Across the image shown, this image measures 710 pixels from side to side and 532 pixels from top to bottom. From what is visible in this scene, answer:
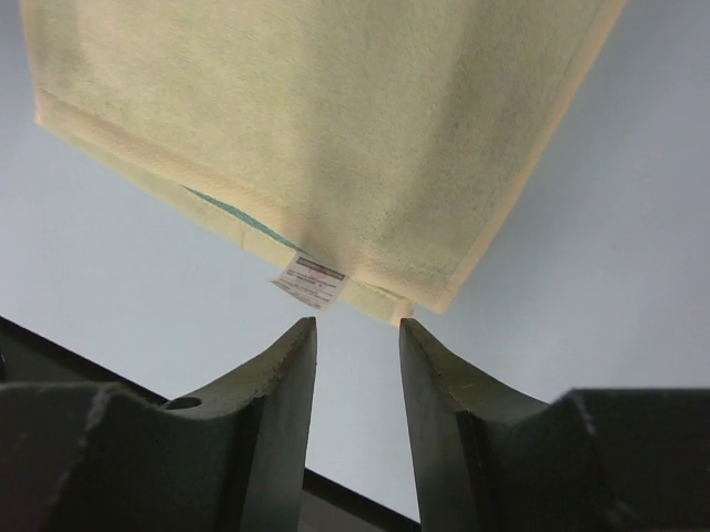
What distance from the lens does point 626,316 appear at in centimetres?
18.5

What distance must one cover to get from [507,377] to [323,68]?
175mm

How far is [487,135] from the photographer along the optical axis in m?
0.172

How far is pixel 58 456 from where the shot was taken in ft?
0.100

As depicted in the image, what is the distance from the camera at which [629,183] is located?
16.3 cm

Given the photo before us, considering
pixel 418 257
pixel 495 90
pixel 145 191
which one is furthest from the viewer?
pixel 145 191

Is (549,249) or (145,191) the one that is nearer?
(549,249)

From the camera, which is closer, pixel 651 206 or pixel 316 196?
pixel 651 206

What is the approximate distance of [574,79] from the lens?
15.5cm

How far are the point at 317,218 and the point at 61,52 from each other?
16.1 centimetres

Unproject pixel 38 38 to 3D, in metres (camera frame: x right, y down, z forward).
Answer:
(-0.171, -0.113, 0.222)

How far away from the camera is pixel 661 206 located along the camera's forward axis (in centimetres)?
16.3

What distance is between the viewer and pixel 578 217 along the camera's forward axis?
175mm

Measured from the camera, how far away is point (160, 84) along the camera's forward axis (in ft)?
0.687

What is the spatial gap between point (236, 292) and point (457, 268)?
13.6cm

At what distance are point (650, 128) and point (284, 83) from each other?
14.7 cm

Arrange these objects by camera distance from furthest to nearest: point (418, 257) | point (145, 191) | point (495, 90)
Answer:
point (145, 191)
point (418, 257)
point (495, 90)

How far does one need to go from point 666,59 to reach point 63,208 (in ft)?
1.120

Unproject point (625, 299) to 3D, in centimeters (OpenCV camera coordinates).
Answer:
(11.3, 1.9, 18.2)

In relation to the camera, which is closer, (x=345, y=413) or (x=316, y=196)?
(x=316, y=196)

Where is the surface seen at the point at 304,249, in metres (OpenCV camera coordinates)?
(-0.031, -0.004, 0.223)

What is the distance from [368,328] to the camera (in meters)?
0.237

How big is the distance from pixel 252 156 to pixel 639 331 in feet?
0.647
